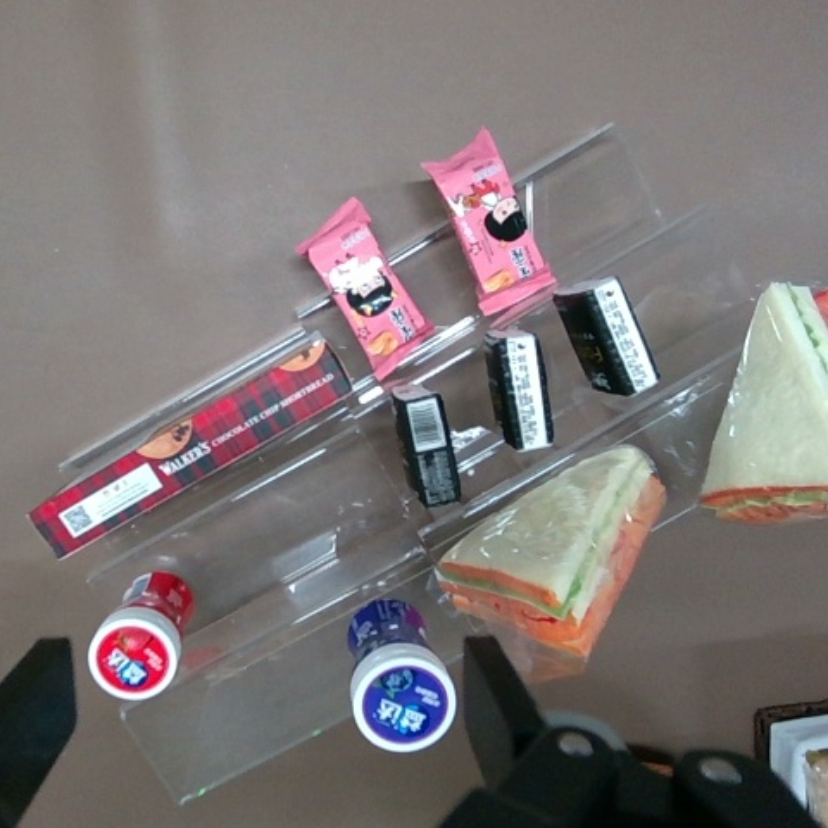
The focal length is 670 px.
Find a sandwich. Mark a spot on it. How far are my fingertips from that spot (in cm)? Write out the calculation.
Where the fingertips would meet: pixel (274, 643), depth ~ 15.5 cm
Sandwich: pixel (785, 449), depth ~ 35.4 cm
Forward = object depth - fingertip depth = 35.4 - 15.5 = 19.9 cm
Right of the fingertips ~ 26.2 cm
Down from the fingertips ~ -3.5 cm
Distance = sqrt(forward**2 + right**2 + down**2) = sqrt(19.9**2 + 26.2**2 + (-3.5)**2) = 33.1 cm
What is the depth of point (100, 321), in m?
0.551
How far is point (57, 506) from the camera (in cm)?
45.5
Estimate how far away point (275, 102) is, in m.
0.531
